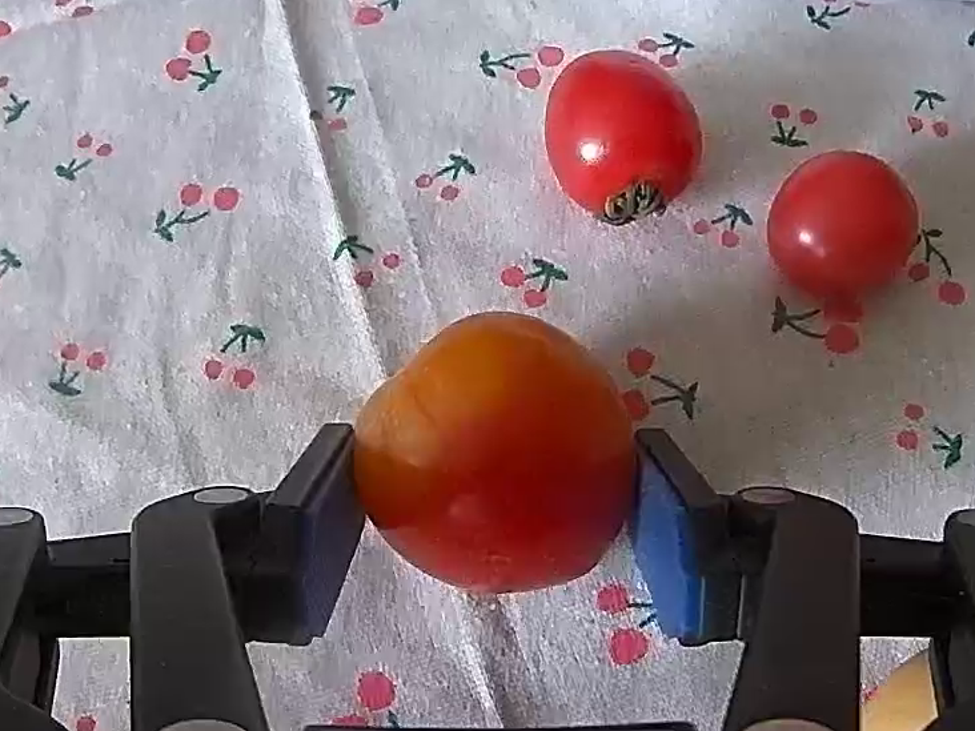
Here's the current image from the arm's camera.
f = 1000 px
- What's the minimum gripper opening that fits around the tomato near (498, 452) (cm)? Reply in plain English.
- A grasp on the tomato near (498, 452) requires a jaw opening of about 3.8 cm.
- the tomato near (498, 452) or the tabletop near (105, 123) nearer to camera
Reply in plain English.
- Between the tomato near (498, 452) and the tabletop near (105, 123), the one more in the foreground is the tomato.
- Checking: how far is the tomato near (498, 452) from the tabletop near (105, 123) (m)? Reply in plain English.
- The actual distance between the tomato near (498, 452) and the tabletop near (105, 123) is close to 0.141 m.
